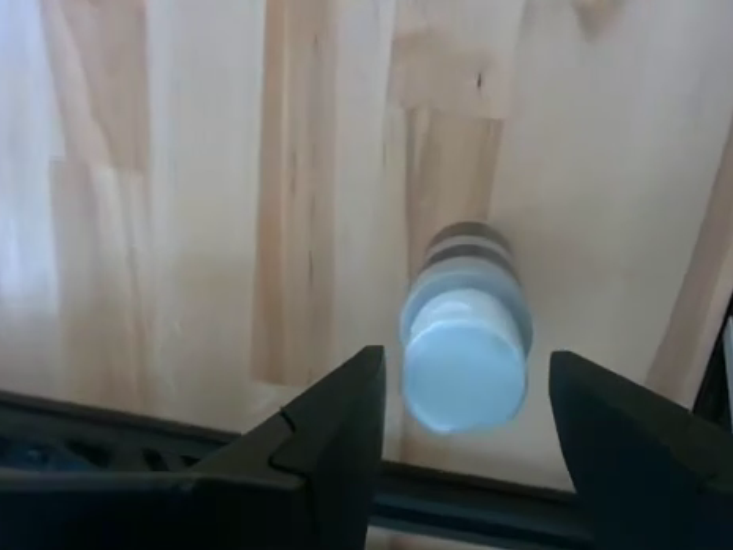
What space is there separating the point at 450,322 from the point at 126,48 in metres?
0.168

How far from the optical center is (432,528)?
21.3 centimetres

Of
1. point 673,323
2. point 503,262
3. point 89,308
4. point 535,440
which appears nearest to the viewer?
point 503,262

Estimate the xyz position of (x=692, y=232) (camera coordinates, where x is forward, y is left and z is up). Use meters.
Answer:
(0.175, -0.120, 0.016)

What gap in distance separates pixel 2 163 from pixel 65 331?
0.074 metres

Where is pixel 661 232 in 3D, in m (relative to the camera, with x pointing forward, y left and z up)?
(0.177, -0.109, 0.016)

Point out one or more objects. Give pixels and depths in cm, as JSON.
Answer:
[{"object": "lone white-capped bottle", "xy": [462, 342], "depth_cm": 10.4}]

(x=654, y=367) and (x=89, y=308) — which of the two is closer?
(x=654, y=367)

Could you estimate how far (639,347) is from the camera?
19.1 cm

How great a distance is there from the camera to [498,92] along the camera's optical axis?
17.6cm

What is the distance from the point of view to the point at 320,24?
0.595 feet

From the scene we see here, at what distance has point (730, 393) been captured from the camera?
0.565 ft

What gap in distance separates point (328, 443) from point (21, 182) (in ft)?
0.700

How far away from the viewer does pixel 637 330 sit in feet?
0.620

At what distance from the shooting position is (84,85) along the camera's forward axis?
0.205m

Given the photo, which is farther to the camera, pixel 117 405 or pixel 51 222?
pixel 117 405

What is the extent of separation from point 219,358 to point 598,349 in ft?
0.520

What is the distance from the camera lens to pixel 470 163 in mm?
184
